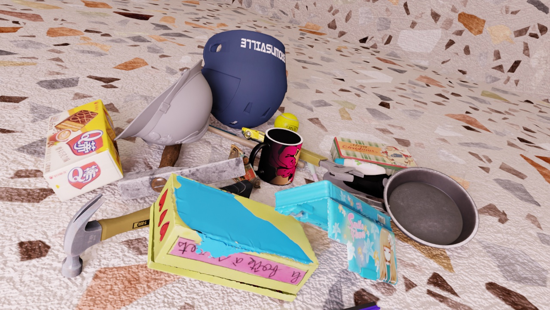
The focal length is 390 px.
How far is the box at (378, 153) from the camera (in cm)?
99.7
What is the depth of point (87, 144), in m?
0.708
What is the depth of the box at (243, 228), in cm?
55.2
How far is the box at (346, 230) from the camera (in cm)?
60.3
